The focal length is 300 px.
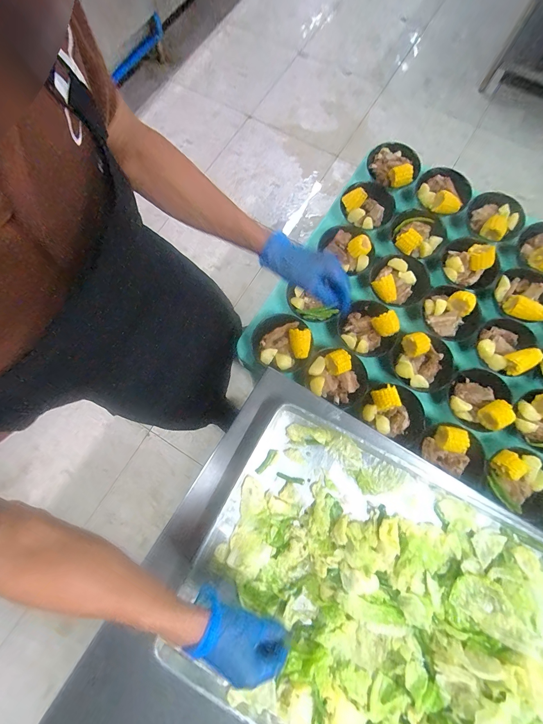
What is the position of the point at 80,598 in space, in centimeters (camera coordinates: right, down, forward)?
(-21.7, 26.8, 34.1)

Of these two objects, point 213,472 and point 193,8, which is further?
point 193,8

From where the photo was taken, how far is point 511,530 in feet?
1.679

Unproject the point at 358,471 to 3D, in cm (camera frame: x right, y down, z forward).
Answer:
(15.9, 19.9, 54.7)

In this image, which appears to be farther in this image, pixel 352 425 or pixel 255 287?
pixel 255 287

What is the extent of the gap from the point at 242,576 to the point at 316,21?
233.8 cm

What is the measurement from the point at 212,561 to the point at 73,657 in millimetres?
1280

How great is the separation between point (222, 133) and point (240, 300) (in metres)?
0.990

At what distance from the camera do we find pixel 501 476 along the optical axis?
24.43 inches

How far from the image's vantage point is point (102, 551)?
0.374 metres

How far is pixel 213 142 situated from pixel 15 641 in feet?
8.253

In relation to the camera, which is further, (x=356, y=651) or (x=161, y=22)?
(x=161, y=22)

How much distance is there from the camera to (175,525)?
553 mm

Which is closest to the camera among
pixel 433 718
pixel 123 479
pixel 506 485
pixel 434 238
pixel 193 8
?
pixel 433 718

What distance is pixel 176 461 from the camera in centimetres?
136.8

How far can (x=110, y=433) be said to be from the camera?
1.402 m

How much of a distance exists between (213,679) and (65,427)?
1259 millimetres

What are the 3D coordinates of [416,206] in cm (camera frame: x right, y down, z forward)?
(38.4, -41.2, 79.5)

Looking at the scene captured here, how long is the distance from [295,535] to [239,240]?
0.496m

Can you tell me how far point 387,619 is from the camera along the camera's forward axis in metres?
0.484

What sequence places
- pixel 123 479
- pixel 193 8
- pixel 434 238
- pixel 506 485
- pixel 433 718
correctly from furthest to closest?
pixel 193 8 → pixel 123 479 → pixel 434 238 → pixel 506 485 → pixel 433 718

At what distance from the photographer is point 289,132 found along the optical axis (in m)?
1.619

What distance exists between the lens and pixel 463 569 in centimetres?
48.8
